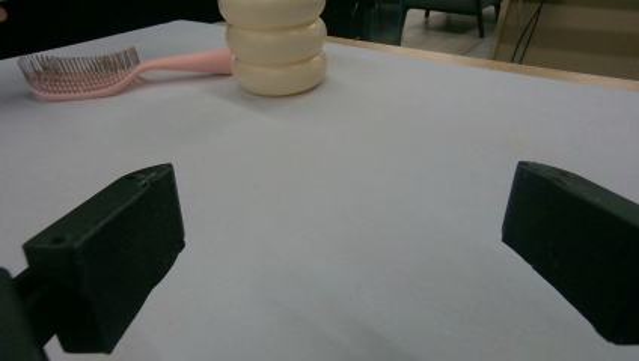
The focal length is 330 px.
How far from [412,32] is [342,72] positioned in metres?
3.196

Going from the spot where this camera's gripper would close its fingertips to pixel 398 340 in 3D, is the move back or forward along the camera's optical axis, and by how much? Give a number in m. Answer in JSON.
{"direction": "forward", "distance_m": 0.022}

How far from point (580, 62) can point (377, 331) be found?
1527 mm

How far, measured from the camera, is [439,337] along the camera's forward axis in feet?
0.439

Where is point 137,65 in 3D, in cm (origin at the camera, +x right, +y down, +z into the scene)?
(-20.8, -13.2, 37.3)

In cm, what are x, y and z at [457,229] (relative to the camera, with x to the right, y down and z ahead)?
(7.7, 2.7, 18.1)

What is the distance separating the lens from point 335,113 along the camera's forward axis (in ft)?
0.999

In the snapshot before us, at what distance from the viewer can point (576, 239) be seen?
0.068 metres

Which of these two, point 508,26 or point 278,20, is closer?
point 278,20

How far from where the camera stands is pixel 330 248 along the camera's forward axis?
0.175m

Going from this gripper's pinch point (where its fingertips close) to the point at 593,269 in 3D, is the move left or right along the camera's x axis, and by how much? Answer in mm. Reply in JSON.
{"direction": "right", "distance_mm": 46}

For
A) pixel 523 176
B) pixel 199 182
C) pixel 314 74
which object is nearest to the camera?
pixel 523 176

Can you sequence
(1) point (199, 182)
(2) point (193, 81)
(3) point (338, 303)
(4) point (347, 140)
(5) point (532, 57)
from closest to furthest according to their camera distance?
(3) point (338, 303), (1) point (199, 182), (4) point (347, 140), (2) point (193, 81), (5) point (532, 57)

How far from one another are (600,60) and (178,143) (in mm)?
1512

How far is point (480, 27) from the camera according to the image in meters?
3.030

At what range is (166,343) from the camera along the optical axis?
0.138m

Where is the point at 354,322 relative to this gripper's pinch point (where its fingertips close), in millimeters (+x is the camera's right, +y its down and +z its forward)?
(7, 55, 29)

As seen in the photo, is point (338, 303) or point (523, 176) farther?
point (338, 303)

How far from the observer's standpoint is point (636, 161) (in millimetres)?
220

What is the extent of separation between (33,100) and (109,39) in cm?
26.2

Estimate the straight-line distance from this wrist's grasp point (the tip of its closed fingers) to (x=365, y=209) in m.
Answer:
0.089

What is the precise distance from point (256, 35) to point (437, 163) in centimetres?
19.9

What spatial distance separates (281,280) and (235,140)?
0.147 metres

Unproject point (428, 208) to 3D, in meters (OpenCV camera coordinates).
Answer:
(0.066, 0.017, 0.196)

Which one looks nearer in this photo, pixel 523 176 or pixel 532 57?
pixel 523 176

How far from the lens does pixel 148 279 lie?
72mm

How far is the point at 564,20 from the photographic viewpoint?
3.888ft
